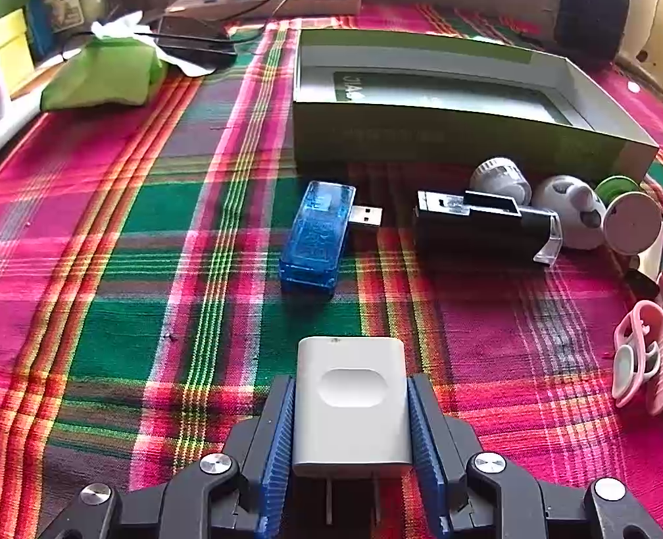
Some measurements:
the green box at (x=454, y=144) depth estimate - 203 mm
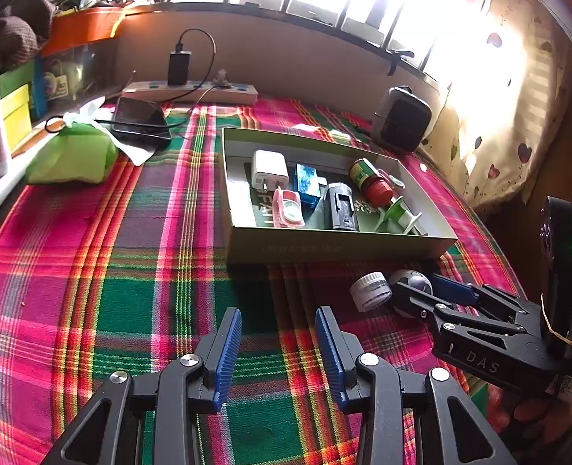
the green cardboard box at (x=336, y=249) depth estimate - 173 mm
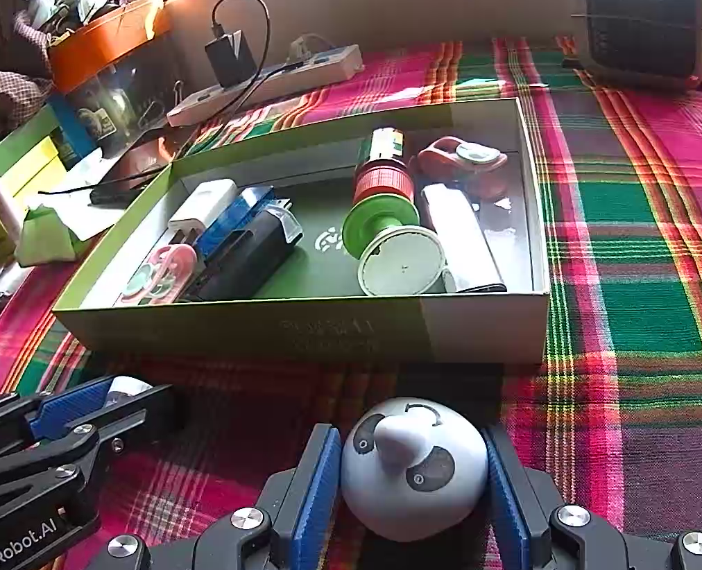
the box at (x=476, y=328) depth estimate - 126 mm
